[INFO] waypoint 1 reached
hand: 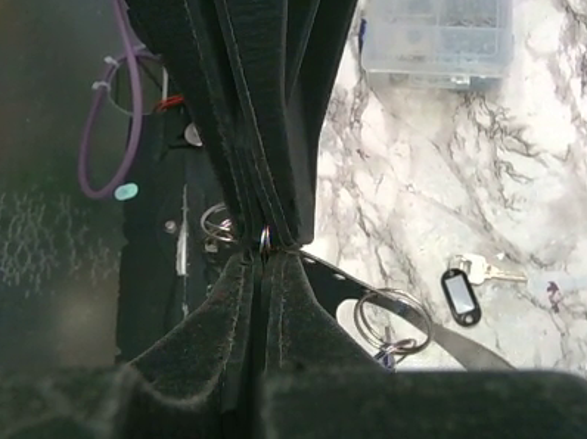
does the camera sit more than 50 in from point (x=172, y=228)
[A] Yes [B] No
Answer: [B]
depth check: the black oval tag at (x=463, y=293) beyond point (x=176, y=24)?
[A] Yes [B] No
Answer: [A]
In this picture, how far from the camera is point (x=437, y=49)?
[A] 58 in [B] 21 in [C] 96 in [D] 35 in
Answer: [B]
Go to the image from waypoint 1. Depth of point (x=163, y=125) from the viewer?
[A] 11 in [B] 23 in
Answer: [B]
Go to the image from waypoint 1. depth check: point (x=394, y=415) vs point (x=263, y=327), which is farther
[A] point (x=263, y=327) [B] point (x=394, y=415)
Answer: [A]
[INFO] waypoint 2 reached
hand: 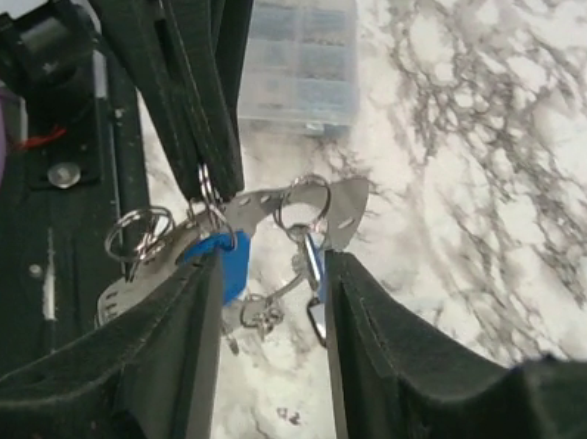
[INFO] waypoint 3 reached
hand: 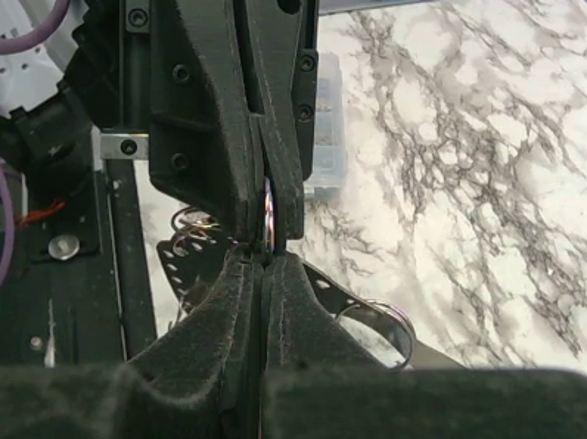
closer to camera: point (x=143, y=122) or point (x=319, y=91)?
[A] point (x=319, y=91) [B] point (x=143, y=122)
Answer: [B]
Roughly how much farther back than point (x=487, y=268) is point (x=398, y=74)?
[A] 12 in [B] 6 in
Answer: [B]
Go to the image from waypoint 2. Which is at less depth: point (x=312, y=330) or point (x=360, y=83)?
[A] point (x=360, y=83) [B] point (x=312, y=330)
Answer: [B]
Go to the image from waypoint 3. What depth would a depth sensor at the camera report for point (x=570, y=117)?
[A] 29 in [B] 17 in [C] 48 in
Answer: [A]
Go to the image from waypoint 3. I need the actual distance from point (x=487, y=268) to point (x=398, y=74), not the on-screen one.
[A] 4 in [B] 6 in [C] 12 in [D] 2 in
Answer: [C]
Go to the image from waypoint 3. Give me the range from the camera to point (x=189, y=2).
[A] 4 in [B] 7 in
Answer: [B]
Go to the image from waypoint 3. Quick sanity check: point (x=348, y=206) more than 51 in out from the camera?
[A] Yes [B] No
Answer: [B]
